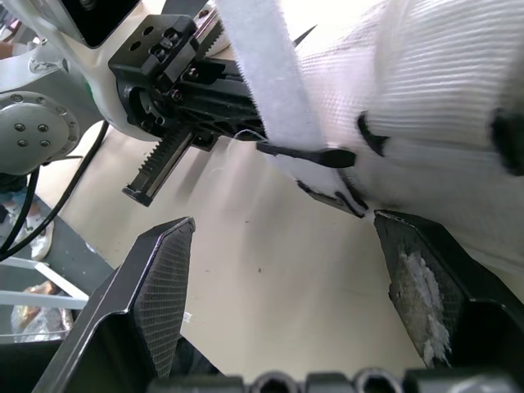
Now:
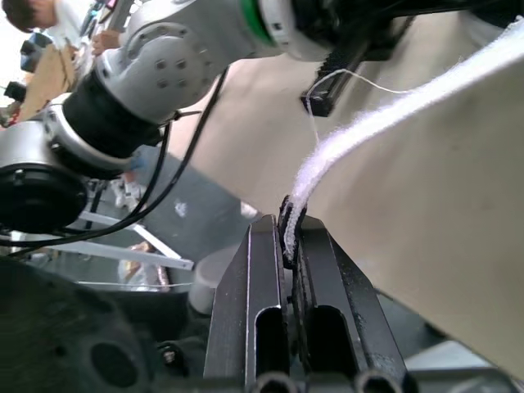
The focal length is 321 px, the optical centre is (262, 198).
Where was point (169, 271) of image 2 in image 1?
[75, 314]
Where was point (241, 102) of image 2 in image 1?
[112, 158]
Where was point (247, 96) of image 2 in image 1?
[118, 153]
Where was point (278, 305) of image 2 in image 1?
on the gripper
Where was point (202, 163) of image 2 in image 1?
[72, 215]
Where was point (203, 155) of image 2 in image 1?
[74, 208]
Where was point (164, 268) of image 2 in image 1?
[69, 310]
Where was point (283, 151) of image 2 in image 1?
[140, 211]
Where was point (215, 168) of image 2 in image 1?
[83, 222]
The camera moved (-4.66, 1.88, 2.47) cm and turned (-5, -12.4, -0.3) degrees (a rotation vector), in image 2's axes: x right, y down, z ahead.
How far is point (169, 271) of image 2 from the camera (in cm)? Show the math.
In image 1: (75, 314)
Lens distortion: small
Corrected for the turn = (75, 314) rotated by (5, 12.4, 0.3) degrees = (162, 274)
Parallax in x = 162 - 169 = -7 px, too small to triangulate
Depth ≈ 139.4 cm
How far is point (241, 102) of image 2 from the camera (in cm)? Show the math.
In image 1: (112, 158)
Lens distortion: small
Corrected for the turn = (112, 158) rotated by (5, 12.4, 0.3) degrees = (189, 132)
Parallax in x = 189 - 241 = -52 px
Pixels from centre = 189 - 262 = -73 px
Depth = (focal length · move right - pixels from centre · move ahead) / parallax = (321 · (-4.66) - (-73) · 2.47) / (-52) = (-1495.86 - (-180.31)) / (-52) = -1315.55 / (-52) = 25.3 cm
